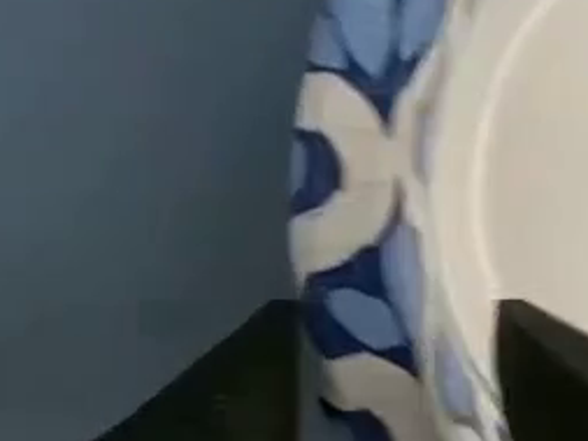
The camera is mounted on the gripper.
> how far away is point (x=375, y=142) from point (x=19, y=5)
I need it in inches.
about 2.7 in
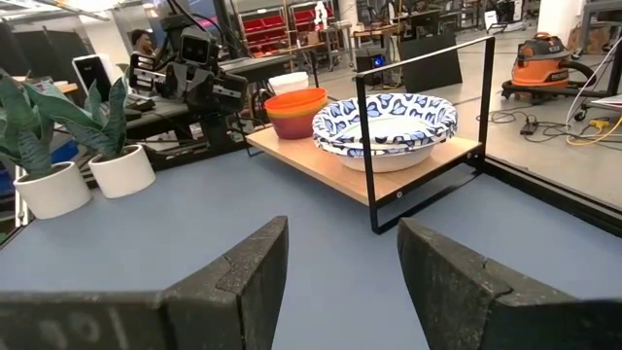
> how far away is point (x=164, y=129) from point (x=593, y=71)
I need it in inches.
about 131.3 in
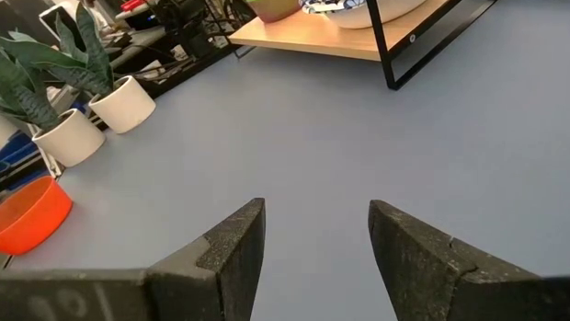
> how far away is point (x=237, y=307) from point (x=403, y=122)
I need it in inches.
about 9.5 in
